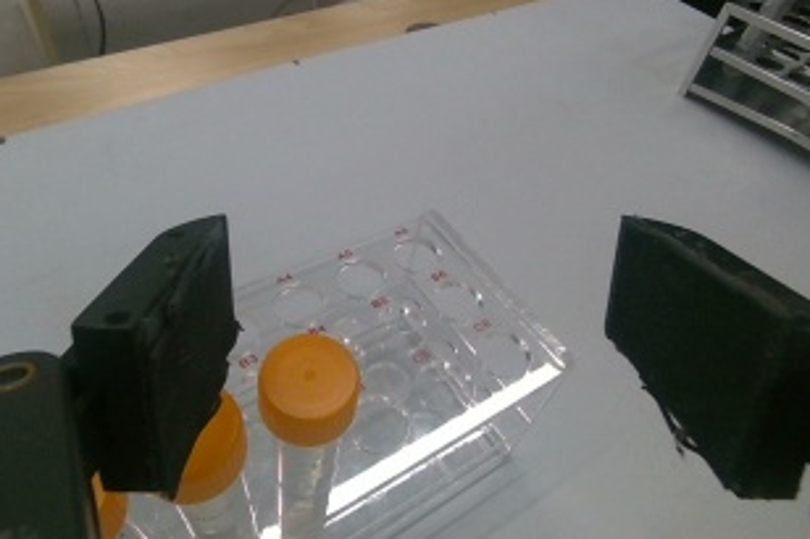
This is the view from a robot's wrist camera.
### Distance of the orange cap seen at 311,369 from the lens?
About 0.116 meters.

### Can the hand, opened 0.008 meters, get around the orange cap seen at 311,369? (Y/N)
N

